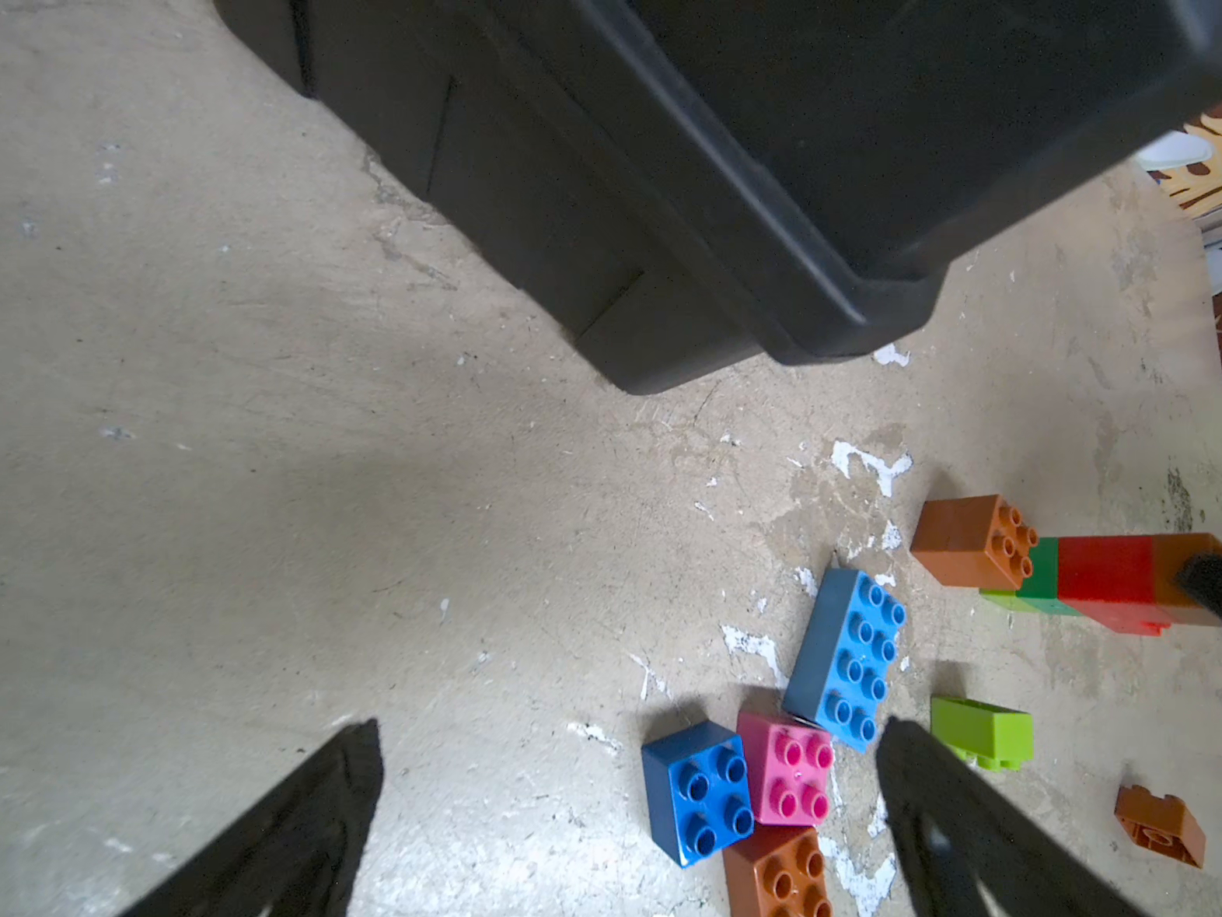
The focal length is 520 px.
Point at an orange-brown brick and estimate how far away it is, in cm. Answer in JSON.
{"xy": [971, 542], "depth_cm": 25.3}
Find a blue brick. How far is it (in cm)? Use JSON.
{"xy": [836, 688], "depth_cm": 21.4}
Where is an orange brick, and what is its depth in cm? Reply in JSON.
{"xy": [1157, 821], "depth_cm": 32.1}
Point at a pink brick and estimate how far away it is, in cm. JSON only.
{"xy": [790, 753], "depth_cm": 19.8}
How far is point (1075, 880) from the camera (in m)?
0.062
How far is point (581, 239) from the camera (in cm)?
14.5
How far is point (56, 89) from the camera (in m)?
0.140
